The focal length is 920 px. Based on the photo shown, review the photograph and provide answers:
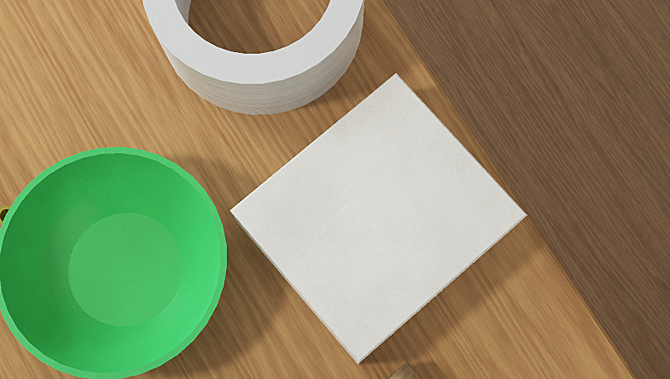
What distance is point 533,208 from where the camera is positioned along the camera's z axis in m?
1.29

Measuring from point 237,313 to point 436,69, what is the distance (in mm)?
943

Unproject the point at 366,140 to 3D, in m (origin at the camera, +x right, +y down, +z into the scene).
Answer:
(0.015, -0.023, 0.424)

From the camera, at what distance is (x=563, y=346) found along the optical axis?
43.7cm

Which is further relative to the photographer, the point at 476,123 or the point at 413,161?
the point at 476,123

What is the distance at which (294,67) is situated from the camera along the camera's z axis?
1.366 ft

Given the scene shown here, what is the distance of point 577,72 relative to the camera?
133.1 cm

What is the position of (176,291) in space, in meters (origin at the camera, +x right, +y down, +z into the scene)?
(-0.076, 0.049, 0.439)

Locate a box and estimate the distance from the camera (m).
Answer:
(377, 216), 0.416 m

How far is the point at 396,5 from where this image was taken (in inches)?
53.32

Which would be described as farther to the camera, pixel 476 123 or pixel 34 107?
pixel 476 123

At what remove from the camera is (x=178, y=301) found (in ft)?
1.43

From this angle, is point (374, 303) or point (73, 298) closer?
point (374, 303)

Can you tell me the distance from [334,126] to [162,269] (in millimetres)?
108

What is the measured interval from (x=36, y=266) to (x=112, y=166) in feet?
0.19

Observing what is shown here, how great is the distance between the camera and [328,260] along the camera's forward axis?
412 mm

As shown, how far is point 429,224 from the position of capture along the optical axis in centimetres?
41.5

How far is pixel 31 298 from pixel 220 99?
0.423 feet
